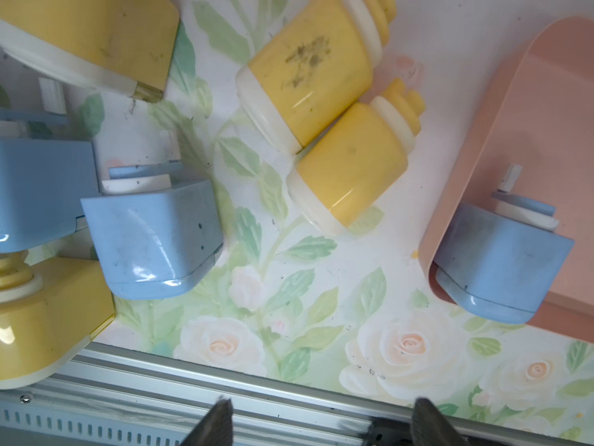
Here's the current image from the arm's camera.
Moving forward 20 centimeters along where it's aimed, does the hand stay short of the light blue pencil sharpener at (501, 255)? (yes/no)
no

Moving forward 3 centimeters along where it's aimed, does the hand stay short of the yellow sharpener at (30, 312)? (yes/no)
yes

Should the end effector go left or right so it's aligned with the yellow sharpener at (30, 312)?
left

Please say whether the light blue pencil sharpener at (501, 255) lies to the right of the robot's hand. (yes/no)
yes

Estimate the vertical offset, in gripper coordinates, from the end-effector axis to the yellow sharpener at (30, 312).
down: 2.6 centimeters

